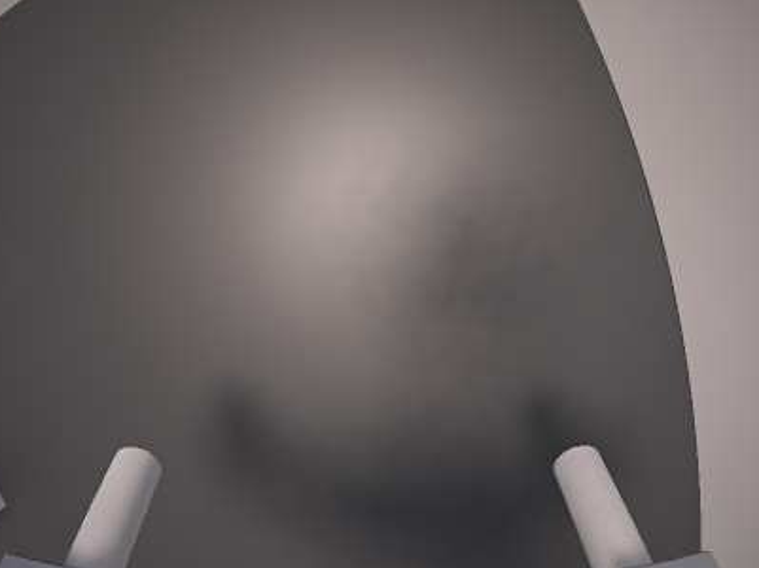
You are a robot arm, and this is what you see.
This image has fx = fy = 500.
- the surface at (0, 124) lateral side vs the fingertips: left
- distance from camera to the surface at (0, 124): 16.8 centimeters
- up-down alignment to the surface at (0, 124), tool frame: 8.2 centimeters up
